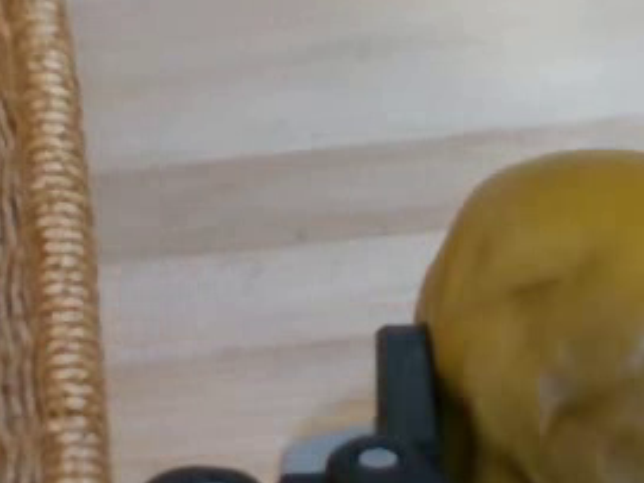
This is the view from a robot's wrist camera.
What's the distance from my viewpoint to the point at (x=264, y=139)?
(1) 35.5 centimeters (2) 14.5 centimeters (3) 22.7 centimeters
(1) 35.5 centimeters
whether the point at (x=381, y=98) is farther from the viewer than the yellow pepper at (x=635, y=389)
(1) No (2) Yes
(2) Yes
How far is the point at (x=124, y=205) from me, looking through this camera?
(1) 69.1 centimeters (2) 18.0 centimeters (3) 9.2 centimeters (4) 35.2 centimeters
(4) 35.2 centimeters
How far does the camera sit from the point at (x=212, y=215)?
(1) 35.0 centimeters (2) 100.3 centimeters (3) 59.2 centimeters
(1) 35.0 centimeters
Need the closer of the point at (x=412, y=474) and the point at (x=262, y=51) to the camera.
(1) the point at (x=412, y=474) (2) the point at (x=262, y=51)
(1) the point at (x=412, y=474)
